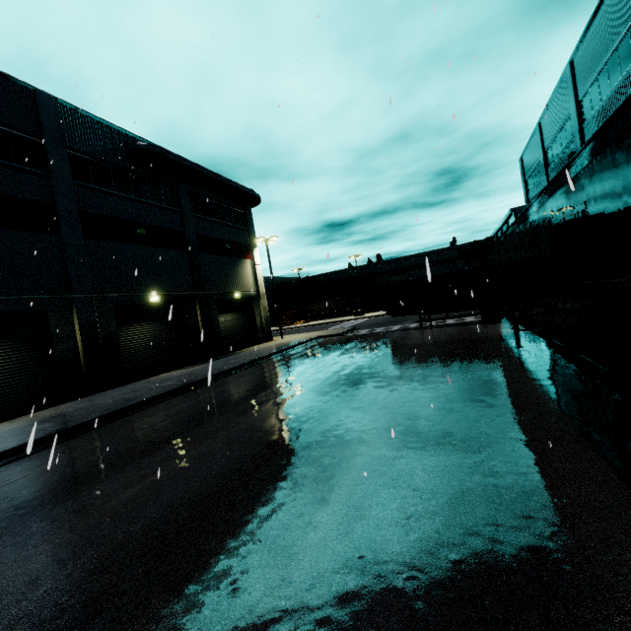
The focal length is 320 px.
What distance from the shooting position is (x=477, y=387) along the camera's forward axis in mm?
8102

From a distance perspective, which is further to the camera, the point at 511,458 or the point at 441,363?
the point at 441,363

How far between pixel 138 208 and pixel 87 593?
2044 cm

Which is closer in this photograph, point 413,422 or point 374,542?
point 374,542

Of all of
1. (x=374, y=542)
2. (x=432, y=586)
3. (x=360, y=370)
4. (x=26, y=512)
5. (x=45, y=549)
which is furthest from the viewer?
(x=360, y=370)

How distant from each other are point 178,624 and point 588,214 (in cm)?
626

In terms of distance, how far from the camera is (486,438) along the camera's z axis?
214 inches

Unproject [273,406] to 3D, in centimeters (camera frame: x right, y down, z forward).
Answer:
(-125, 272, 940)

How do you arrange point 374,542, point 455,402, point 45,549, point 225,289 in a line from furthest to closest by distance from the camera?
1. point 225,289
2. point 455,402
3. point 45,549
4. point 374,542

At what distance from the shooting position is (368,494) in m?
4.41

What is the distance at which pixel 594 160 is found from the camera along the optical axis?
354cm

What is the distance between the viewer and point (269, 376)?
14.3 metres

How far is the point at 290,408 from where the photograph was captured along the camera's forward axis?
8938mm

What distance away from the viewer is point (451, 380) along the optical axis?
916 cm

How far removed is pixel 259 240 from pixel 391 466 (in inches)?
1087

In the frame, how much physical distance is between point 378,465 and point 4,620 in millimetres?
4691

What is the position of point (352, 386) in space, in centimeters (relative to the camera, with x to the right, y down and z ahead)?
(119, 230, 1016)

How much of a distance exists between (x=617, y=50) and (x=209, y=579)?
81.7ft

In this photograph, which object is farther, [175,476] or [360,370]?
[360,370]

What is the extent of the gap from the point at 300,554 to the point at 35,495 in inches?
231

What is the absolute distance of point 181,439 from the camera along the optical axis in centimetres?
788

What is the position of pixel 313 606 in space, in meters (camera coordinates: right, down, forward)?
(-0.02, 2.66, 2.88)

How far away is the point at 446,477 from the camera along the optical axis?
14.8 feet
